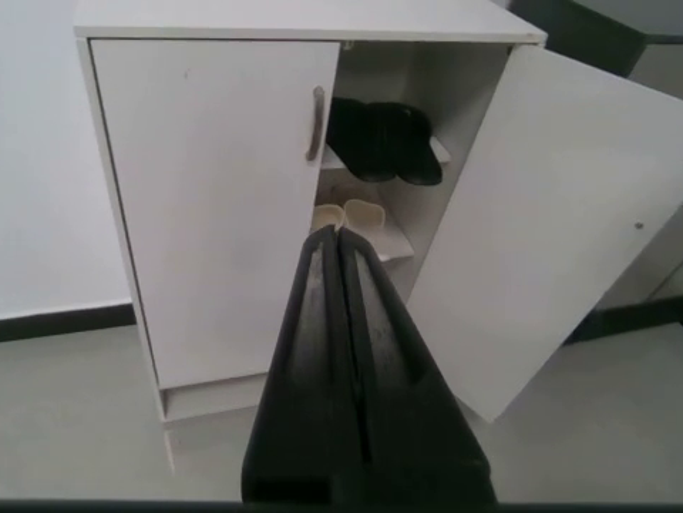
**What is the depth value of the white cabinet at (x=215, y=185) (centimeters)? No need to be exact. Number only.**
54

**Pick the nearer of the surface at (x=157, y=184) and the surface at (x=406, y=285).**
surface at (x=157, y=184)

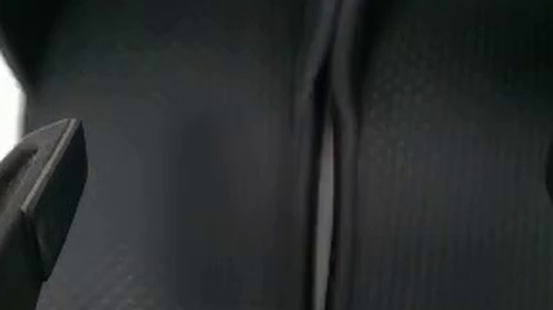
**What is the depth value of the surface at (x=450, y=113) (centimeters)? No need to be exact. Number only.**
18

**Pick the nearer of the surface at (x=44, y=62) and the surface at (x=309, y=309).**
surface at (x=309, y=309)

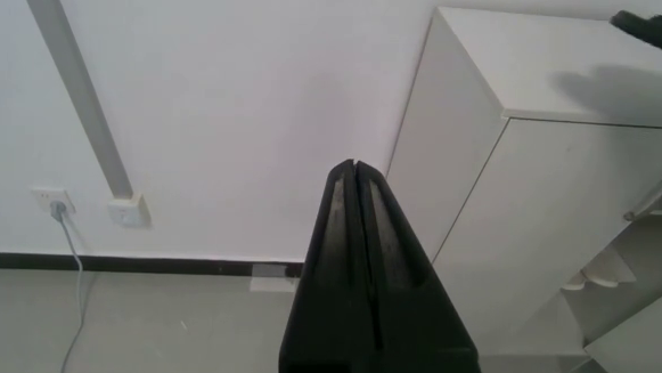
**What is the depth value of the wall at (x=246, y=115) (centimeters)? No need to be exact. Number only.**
67

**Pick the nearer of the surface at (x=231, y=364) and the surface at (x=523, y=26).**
surface at (x=523, y=26)

